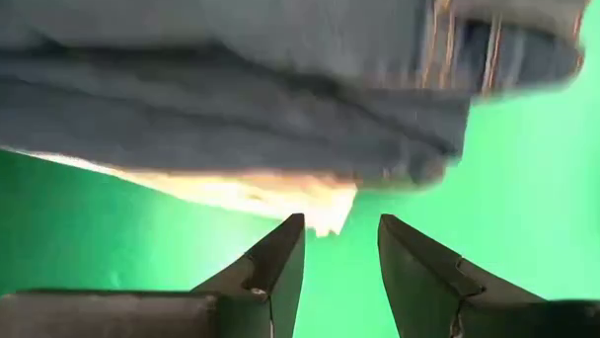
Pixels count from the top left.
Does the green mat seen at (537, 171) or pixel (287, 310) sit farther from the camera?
green mat seen at (537, 171)
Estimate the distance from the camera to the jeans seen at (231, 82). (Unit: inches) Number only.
7.3
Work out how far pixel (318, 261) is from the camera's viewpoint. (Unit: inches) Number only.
9.6
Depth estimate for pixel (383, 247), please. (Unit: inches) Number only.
3.8
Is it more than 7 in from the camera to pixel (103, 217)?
yes
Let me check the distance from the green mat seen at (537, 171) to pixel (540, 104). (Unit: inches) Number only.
2.1
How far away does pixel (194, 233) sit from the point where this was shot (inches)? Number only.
9.7
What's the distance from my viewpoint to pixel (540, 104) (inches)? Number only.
9.9
